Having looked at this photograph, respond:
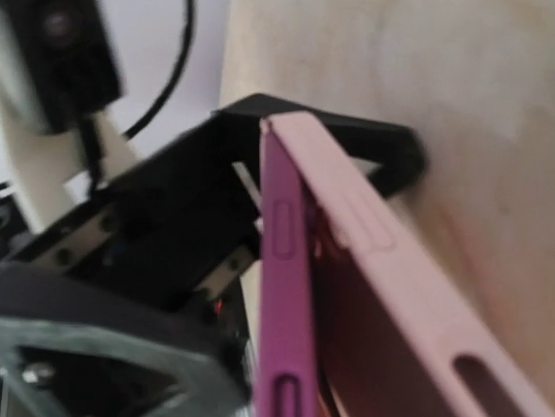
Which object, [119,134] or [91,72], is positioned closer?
[91,72]

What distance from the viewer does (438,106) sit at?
157mm

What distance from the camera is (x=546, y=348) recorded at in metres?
0.11

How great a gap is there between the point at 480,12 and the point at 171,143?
0.367ft

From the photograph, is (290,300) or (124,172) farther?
(124,172)

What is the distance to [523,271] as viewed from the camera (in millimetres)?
121

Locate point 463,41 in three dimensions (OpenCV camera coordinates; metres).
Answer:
(0.053, -0.047, 0.141)

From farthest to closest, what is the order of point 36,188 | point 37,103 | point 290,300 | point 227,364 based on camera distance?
1. point 36,188
2. point 37,103
3. point 227,364
4. point 290,300

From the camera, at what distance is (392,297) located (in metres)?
0.08

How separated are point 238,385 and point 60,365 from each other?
5.9 centimetres

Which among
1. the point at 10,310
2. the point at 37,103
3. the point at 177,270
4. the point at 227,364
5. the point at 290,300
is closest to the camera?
the point at 290,300

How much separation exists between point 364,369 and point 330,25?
0.634ft

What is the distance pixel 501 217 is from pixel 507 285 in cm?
1.8

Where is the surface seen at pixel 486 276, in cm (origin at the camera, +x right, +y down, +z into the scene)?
(5.7, 1.8, 13.6)

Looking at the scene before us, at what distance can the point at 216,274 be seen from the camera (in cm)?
20.3

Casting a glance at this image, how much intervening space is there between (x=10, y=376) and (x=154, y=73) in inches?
21.22

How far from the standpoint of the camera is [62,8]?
0.483 feet

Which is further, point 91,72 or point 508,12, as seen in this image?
point 91,72

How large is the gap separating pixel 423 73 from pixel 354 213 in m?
0.09

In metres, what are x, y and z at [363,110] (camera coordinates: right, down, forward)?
(0.035, -0.040, 0.211)

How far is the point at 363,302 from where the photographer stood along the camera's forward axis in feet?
0.28

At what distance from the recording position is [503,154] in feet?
0.42

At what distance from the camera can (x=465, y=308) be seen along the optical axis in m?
0.07
